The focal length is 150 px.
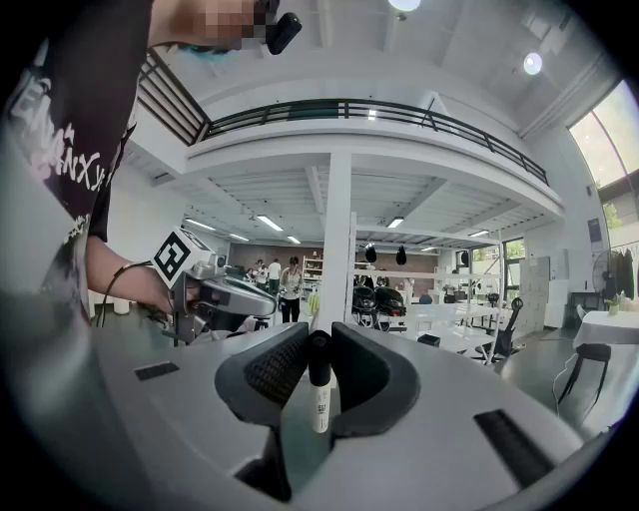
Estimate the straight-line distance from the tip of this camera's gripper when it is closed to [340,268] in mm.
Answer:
1207

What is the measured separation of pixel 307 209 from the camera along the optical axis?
375.3 centimetres

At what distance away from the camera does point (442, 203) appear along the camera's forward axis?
98.55 inches

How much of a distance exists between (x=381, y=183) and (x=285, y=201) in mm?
2139

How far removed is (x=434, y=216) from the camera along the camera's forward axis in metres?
3.16

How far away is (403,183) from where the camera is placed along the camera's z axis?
2.19 m

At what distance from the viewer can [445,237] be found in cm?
132.6

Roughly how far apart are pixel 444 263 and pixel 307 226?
5.84 m

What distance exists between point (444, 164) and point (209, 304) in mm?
2243

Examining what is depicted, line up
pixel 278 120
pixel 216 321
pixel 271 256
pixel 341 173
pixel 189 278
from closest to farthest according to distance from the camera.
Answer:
pixel 189 278, pixel 216 321, pixel 341 173, pixel 278 120, pixel 271 256

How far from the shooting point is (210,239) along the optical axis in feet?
16.41

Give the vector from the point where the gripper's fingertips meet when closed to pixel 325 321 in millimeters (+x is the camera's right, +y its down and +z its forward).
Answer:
(56, 551, 1147)

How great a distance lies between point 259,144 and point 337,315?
2183 millimetres

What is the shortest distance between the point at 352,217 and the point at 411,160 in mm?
964

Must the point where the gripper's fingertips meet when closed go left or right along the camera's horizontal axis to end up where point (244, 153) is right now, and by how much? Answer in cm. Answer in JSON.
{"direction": "left", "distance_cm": 98.0}

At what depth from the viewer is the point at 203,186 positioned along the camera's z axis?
2.47 metres

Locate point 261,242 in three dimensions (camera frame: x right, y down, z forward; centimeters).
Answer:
(-216.7, -39.9, 530.7)

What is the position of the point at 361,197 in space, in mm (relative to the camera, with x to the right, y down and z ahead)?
(837, -1127, 2888)

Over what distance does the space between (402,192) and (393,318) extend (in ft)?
7.43

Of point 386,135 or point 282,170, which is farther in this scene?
point 282,170

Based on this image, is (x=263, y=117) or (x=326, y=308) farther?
(x=263, y=117)

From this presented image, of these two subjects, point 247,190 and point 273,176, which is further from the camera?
point 247,190

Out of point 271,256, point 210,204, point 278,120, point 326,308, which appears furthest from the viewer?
point 271,256

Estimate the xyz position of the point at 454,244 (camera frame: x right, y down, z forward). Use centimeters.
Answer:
(182.9, -12.1, 166.1)

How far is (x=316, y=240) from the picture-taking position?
16.244ft

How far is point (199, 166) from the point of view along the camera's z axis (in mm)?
1745

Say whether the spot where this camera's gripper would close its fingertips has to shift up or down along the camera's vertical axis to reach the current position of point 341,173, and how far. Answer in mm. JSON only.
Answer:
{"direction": "up", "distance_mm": 861}
